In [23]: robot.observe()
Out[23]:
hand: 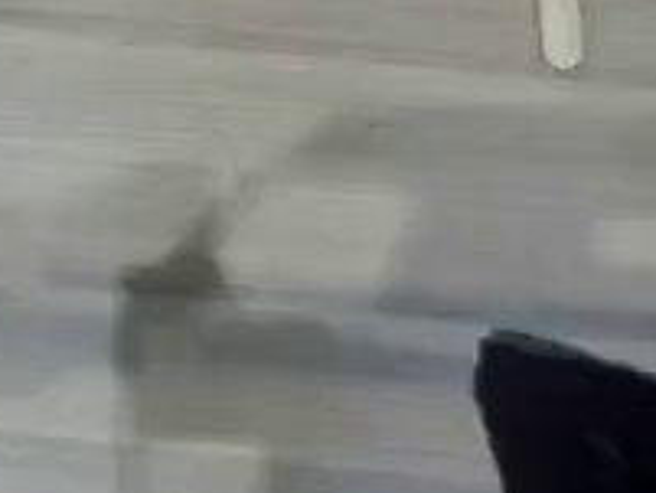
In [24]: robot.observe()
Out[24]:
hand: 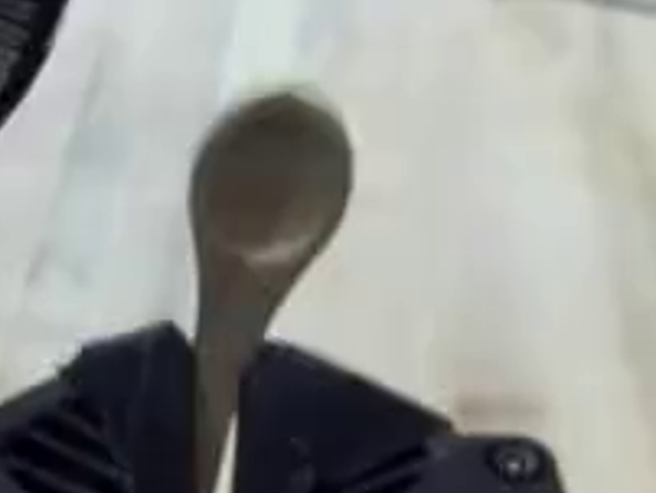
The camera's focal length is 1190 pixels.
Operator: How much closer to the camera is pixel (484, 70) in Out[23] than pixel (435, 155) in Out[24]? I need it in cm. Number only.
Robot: 30.1
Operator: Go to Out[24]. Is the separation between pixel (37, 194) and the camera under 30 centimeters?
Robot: No.
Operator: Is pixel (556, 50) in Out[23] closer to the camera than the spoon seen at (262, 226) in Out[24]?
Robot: No.
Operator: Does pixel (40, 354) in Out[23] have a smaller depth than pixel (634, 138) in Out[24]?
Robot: Yes.
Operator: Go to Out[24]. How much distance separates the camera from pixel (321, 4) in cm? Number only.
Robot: 85.0
